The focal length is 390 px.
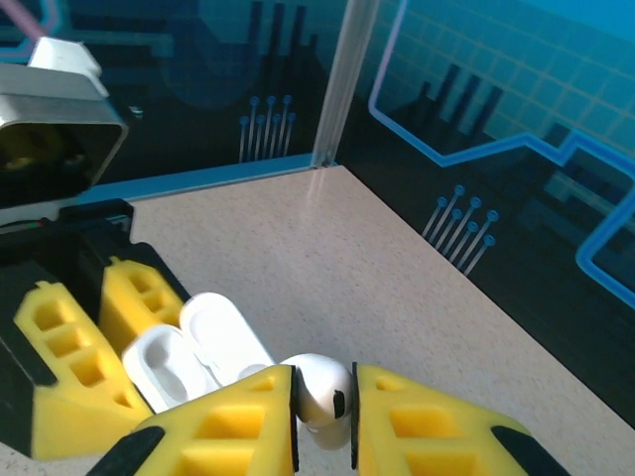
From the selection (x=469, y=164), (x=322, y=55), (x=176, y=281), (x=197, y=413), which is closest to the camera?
(x=197, y=413)

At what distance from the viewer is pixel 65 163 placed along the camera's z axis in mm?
127

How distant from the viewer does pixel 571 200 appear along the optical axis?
0.538 meters

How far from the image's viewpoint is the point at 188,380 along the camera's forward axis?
0.137 meters

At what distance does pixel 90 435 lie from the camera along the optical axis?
0.125 metres

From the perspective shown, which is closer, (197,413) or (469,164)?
(197,413)

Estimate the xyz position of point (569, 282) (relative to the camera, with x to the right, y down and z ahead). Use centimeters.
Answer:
(36.6, 5.9, 56.3)

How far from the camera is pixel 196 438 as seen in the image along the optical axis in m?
0.062

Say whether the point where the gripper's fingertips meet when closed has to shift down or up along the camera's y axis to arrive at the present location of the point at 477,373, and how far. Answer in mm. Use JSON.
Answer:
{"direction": "down", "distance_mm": 151}

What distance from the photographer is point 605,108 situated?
19.04 inches

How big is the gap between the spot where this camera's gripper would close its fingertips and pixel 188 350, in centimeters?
6.9

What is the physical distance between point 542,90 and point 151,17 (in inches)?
22.48

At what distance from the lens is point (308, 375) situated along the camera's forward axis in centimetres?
8.8

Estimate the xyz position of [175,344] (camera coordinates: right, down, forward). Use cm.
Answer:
(-5.2, 3.7, 14.1)

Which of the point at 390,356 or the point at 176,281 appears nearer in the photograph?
the point at 176,281

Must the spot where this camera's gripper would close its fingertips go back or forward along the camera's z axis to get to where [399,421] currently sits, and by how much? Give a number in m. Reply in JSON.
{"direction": "back", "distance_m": 0.022}

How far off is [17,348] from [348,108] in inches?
32.34

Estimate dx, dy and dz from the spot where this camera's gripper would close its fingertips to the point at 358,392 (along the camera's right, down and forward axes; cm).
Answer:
(0.6, -0.5, -1.8)

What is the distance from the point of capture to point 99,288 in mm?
161

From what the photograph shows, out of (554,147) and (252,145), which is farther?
(252,145)

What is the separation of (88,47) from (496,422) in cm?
67.2

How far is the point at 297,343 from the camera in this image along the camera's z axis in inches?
20.38

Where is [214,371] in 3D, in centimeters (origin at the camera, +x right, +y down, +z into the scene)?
(-3.8, 4.7, 14.1)

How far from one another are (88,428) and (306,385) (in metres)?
0.084

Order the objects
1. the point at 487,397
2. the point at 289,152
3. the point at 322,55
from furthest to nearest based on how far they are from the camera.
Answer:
the point at 289,152
the point at 322,55
the point at 487,397

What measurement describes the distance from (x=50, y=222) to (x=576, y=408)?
0.654 metres

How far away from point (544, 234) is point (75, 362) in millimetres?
617
